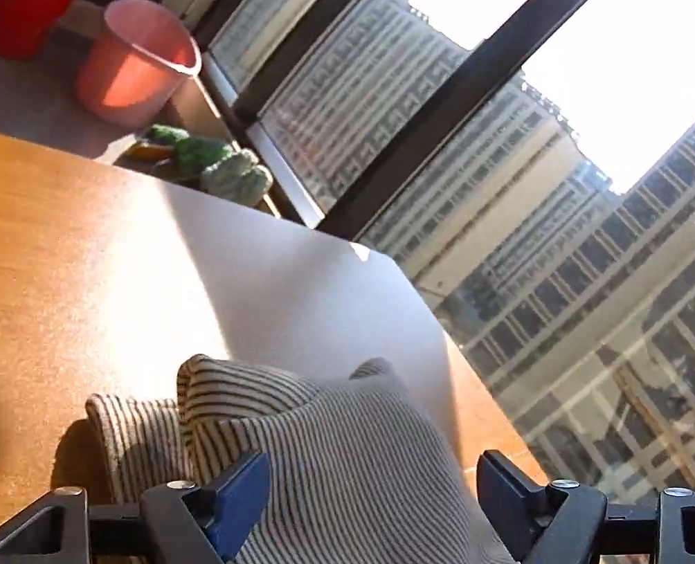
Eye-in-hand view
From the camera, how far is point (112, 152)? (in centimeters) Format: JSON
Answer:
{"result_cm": 145.5}
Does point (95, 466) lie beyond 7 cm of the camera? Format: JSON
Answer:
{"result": true}
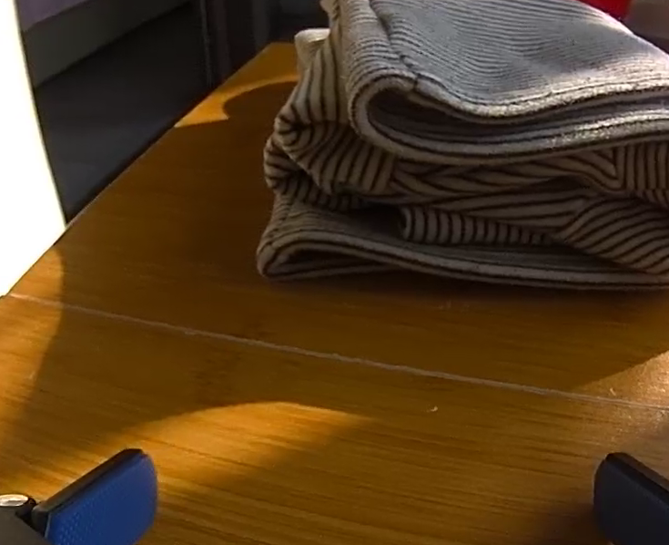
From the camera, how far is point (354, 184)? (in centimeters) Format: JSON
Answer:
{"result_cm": 21.0}
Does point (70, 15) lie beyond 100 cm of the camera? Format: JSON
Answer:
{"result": true}
